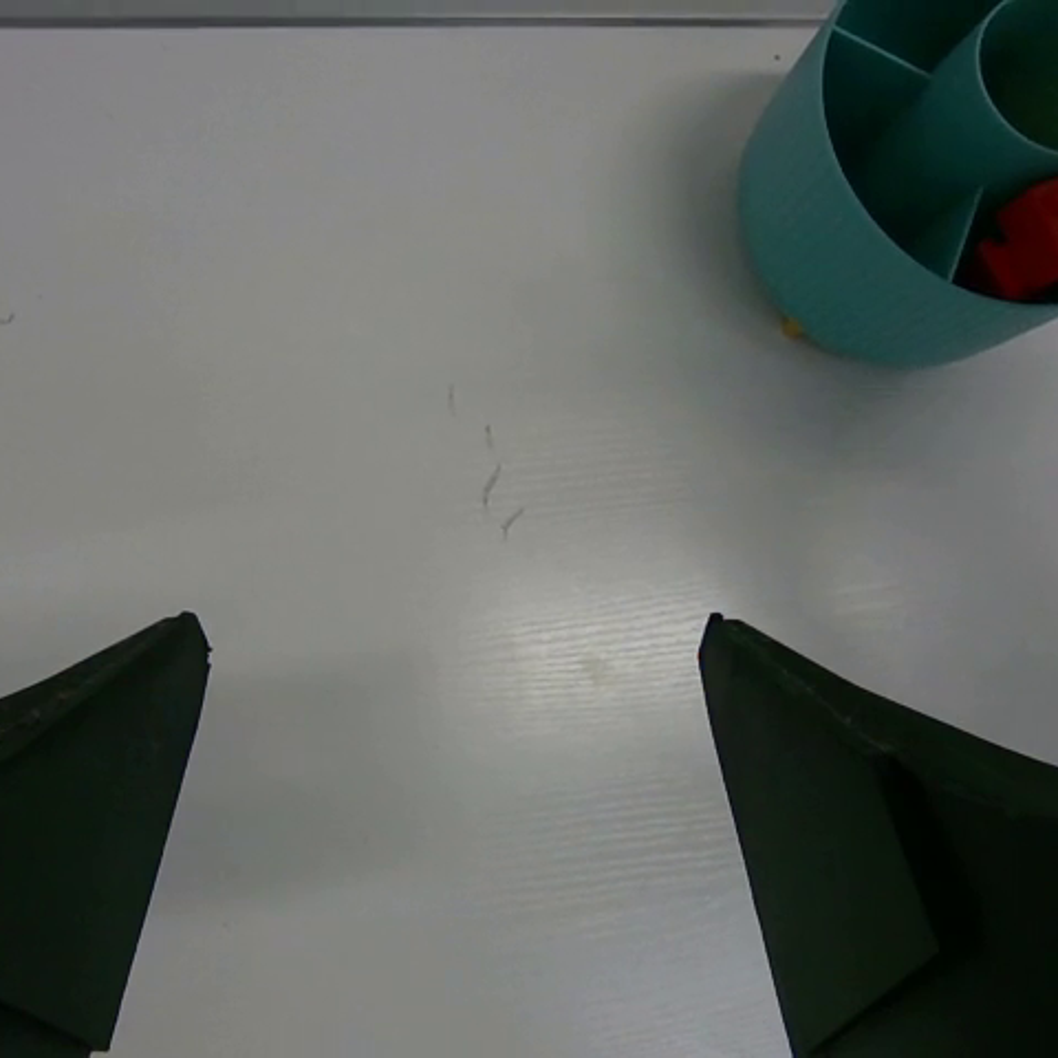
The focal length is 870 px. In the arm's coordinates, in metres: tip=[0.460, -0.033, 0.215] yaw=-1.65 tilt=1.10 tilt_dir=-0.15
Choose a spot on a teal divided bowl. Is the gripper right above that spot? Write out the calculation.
Teal divided bowl: pixel (924, 111)
Spot straight below the gripper: (404, 689)
Gap right in the picture ≈ 0.181 m
Gap up in the picture ≈ 0.200 m
Picture right, in the arm's axes = (cos(yaw), sin(yaw)) = (cos(-1.65), sin(-1.65)) = (-0.079, -0.997)
Picture up, in the arm's axes = (-sin(yaw), cos(yaw)) = (0.997, -0.079)
Move = gap right × picture right + gap up × picture up = 0.181 × (-0.079, -0.997) + 0.200 × (0.997, -0.079) = (0.185, -0.196) m
Goal = tip + move = (0.460, -0.033) + (0.185, -0.196) = (0.645, -0.229) m
Distance to move = √(0.185² + (-0.196)²) = 0.270 m
Lined up (within 0.02 m)? 0.270 ≥ 0.02, so no
